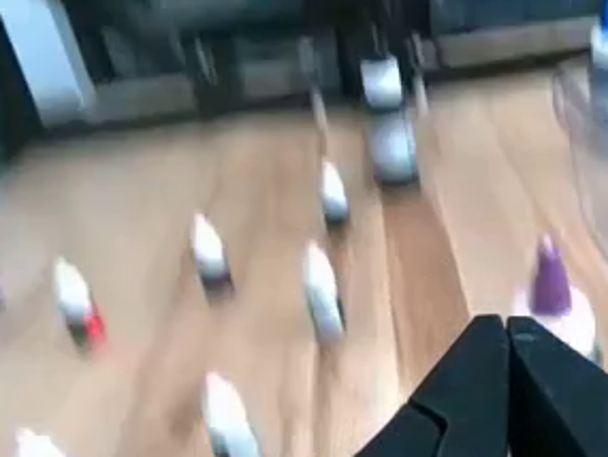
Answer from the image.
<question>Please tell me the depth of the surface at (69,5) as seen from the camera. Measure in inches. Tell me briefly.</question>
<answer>The surface at (69,5) appears at a camera distance of 33.8 inches.</answer>
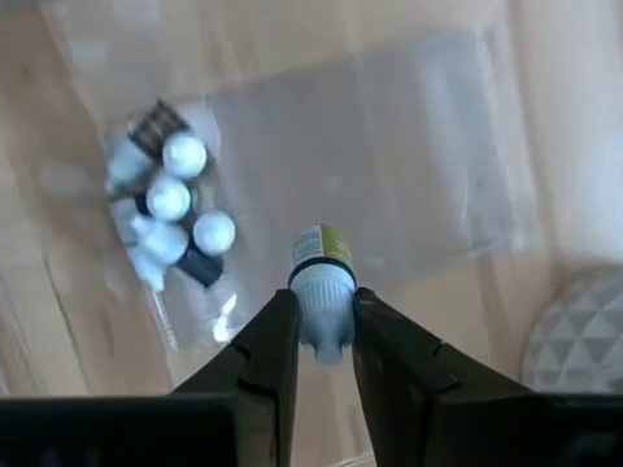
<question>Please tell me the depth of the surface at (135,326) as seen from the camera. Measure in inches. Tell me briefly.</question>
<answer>The surface at (135,326) appears at a camera distance of 8.5 inches.</answer>
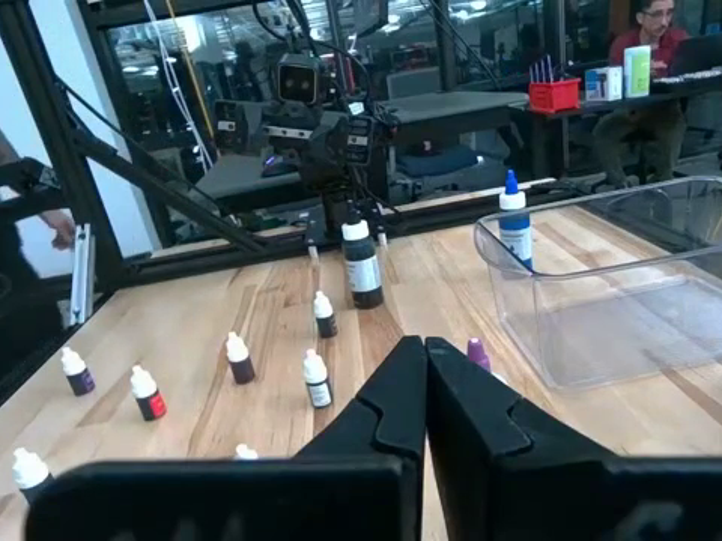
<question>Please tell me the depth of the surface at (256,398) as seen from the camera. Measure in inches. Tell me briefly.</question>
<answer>The surface at (256,398) appears at a camera distance of 16.4 inches.</answer>
